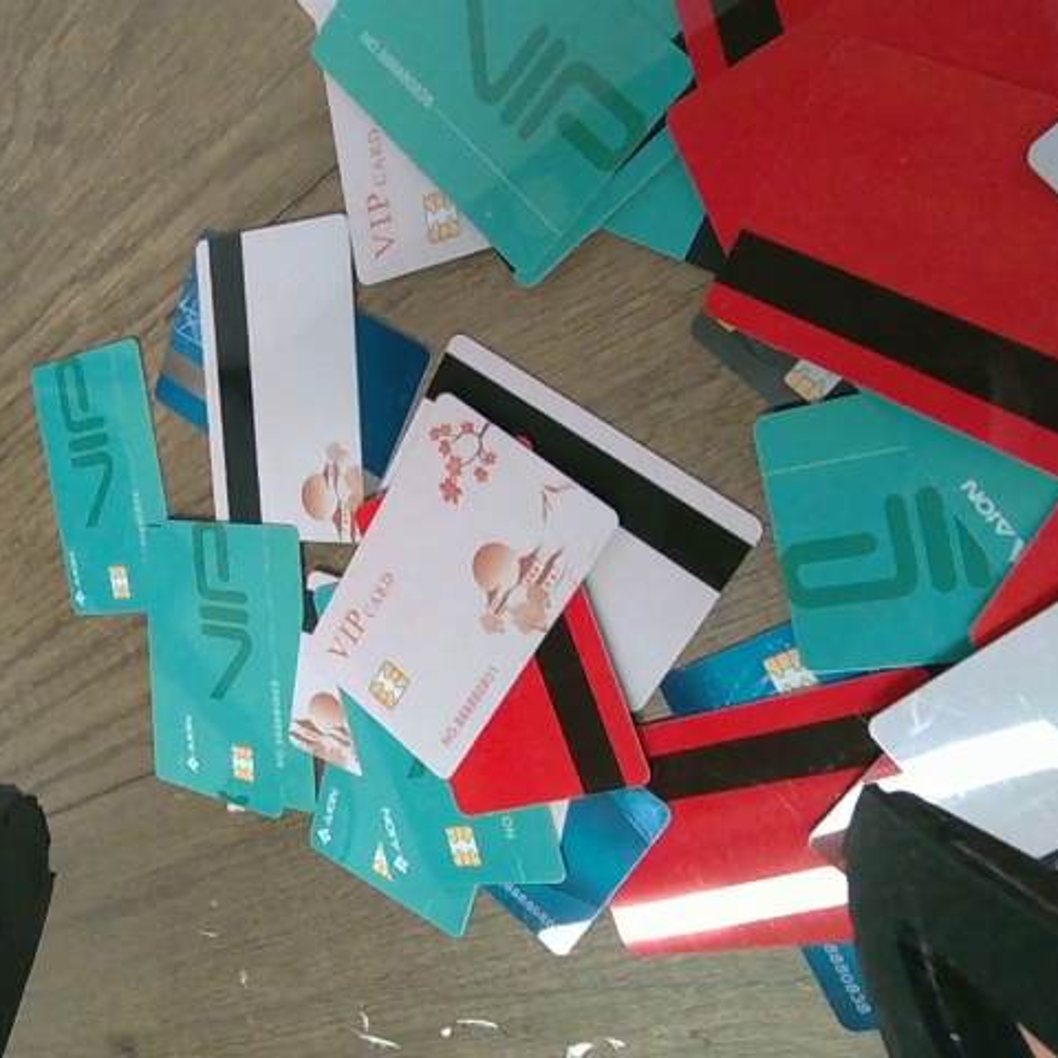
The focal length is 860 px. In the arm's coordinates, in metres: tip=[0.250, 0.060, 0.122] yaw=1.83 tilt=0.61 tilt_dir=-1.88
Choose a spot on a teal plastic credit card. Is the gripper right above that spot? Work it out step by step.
Teal plastic credit card: pixel (891, 583)
Going straight down, the gripper lands at: (700, 632)
Error right in the image ≈ 0.036 m
Error up in the image ≈ 0.014 m
Image right, in the arm's axes = (cos(yaw), sin(yaw)) = (cos(1.83), sin(1.83)) = (-0.256, 0.967)
Image up, in the arm's axes = (-sin(yaw), cos(yaw)) = (-0.967, -0.256)
Move = error right * image right + error up * image up = 0.036 * (-0.256, 0.967) + 0.014 * (-0.967, -0.256) = (-0.023, 0.031) m
New position = tip + move = (0.250, 0.060) + (-0.023, 0.031) = (0.227, 0.091) m
Distance to move = sqrt((-0.023)^2 + 0.031^2) = 0.039 m
Lined up (within 0.02 m)? 0.039 >= 0.02, so no
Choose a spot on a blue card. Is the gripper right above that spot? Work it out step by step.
Blue card: pixel (611, 827)
Going straight down, the gripper lands at: (700, 632)
Error right in the image ≈ -0.020 m
Error up in the image ≈ -0.051 m
Image right, in the arm's axes = (cos(yaw), sin(yaw)) = (cos(1.83), sin(1.83)) = (-0.256, 0.967)
Image up, in the arm's axes = (-sin(yaw), cos(yaw)) = (-0.967, -0.256)
Move = error right * image right + error up * image up = -0.020 * (-0.256, 0.967) + (-0.051) * (-0.967, -0.256) = (0.054, -0.006) m
New position = tip + move = (0.250, 0.060) + (0.054, -0.006) = (0.304, 0.054) m
Distance to move = sqrt(0.054^2 + (-0.006)^2) = 0.054 m
Lined up (within 0.02 m)? 0.054 >= 0.02, so no
